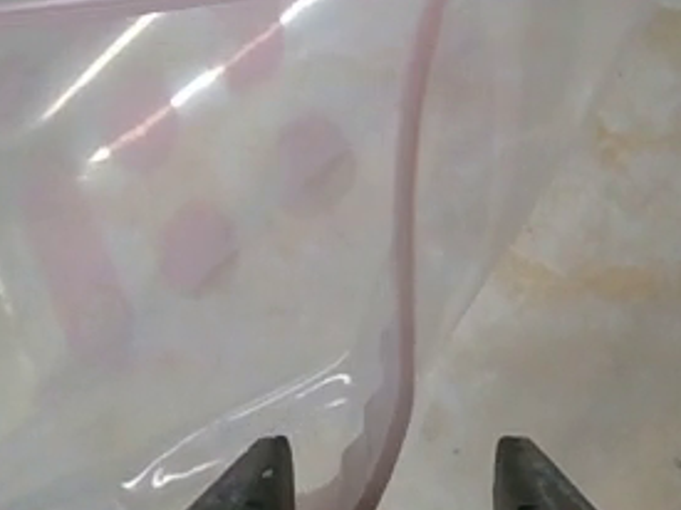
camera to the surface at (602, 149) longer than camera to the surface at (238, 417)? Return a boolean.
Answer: False
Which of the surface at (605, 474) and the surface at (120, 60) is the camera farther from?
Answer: The surface at (120, 60)
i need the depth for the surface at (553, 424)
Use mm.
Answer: About 229 mm
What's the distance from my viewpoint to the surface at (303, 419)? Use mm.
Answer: About 263 mm
